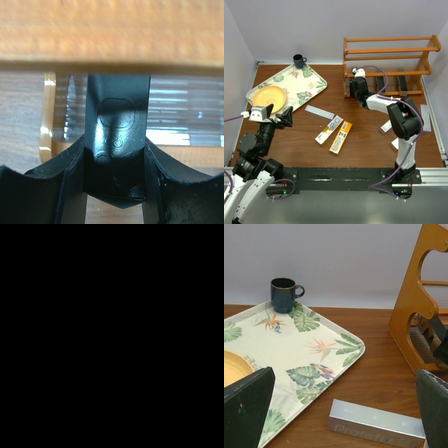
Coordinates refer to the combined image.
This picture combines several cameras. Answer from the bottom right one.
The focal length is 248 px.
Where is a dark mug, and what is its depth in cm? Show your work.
Position in the image: (283, 293)
Endpoints: (273, 308), (292, 280)
Apparent size = √((292 - 273)² + (308 - 280)²) = 34 px
Physical size ≈ 9.1 cm
Depth = focal length × physical size / apparent size = 248 × 9.1 / 34 = 66.4 cm
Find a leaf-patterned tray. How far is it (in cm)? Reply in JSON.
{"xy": [309, 351], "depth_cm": 57.7}
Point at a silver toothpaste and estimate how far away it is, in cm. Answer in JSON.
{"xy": [375, 424], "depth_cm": 42.2}
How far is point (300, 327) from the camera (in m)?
0.638
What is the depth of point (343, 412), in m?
0.427
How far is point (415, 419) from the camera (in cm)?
44.5
